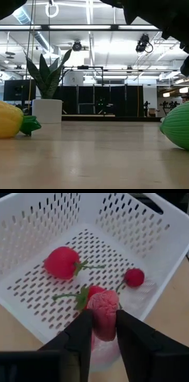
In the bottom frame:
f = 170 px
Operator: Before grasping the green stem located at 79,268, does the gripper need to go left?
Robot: Yes
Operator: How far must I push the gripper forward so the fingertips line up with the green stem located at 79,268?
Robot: 0.113 metres
